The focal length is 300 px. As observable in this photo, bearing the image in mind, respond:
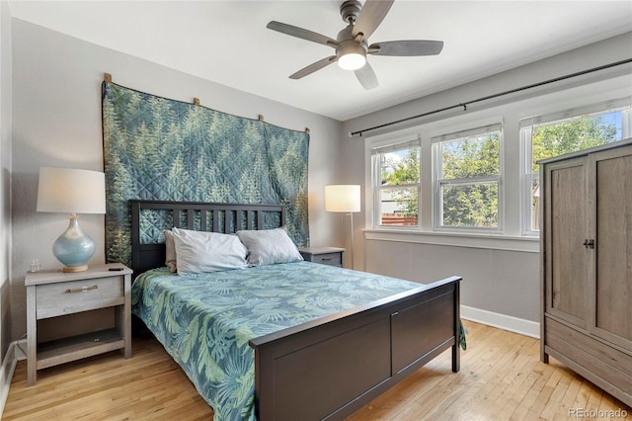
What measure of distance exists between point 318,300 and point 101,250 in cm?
201

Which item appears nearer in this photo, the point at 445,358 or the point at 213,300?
the point at 213,300

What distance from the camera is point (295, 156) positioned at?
395cm

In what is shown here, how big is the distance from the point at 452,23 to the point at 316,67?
1057 millimetres

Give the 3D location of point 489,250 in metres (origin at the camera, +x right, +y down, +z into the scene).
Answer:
(1.74, 0.40, 3.02)

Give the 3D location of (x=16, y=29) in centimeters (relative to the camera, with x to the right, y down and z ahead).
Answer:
(-223, -135, 223)

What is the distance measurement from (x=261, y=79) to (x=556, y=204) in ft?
9.41

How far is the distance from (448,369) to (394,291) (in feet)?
2.50

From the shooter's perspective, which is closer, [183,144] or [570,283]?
[570,283]

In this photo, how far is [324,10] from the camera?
2.08 meters

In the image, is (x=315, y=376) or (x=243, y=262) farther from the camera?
(x=243, y=262)

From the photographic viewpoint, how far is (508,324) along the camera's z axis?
288cm

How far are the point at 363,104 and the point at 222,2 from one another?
2.26 m

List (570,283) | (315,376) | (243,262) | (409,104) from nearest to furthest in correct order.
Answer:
(315,376) → (570,283) → (243,262) → (409,104)

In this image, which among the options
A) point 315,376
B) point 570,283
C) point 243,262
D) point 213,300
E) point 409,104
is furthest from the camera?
point 409,104

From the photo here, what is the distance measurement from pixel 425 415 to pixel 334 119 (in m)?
3.79

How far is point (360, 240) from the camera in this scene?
14.1ft

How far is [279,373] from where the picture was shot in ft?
3.85

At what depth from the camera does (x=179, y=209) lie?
2926 millimetres

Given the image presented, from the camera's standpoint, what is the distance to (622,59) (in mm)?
2295

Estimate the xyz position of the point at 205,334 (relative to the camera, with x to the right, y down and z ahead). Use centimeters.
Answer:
(-54, 61, 149)

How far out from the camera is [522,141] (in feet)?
9.36

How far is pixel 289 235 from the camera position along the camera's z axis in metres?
3.89
